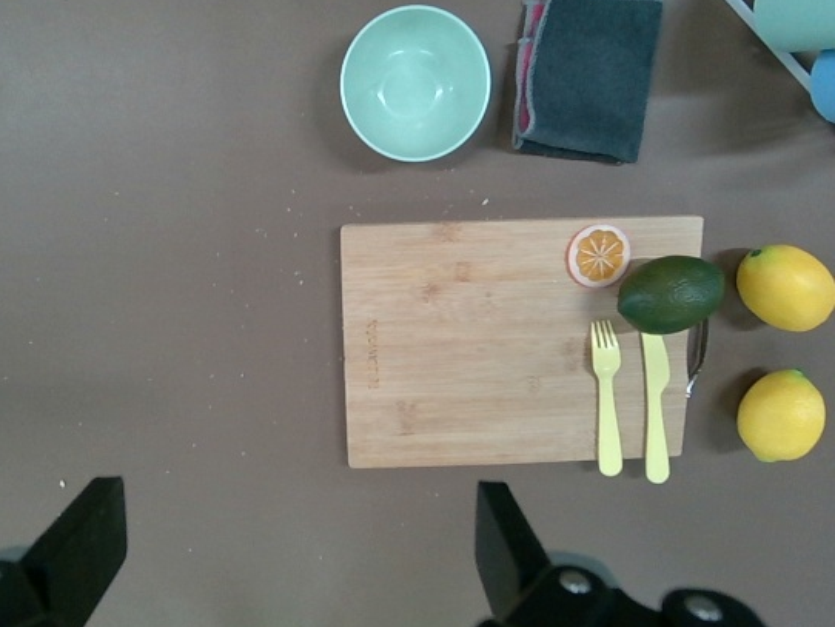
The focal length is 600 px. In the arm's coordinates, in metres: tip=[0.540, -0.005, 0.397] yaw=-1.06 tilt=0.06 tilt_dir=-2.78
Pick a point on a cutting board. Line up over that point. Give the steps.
Cutting board: at (467, 315)
Going straight down, the gripper lands at: (333, 267)
Gap right in the picture ≈ 0.123 m
Gap up in the picture ≈ -0.044 m
Picture right, in the arm's axes = (cos(yaw), sin(yaw)) = (cos(-1.06), sin(-1.06)) = (0.489, -0.872)
Picture up, in the arm's axes = (-sin(yaw), cos(yaw)) = (0.872, 0.489)
Move = gap right · picture right + gap up · picture up = 0.123 · (0.489, -0.872) + (-0.044) · (0.872, 0.489) = (0.022, -0.129) m
New position = tip + move = (0.540, -0.005) + (0.022, -0.129) = (0.562, -0.134) m
Distance to move = √(0.022² + (-0.129)²) = 0.131 m
Lined up before moving (within 0.02 m)? 0.131 ≥ 0.02, so no
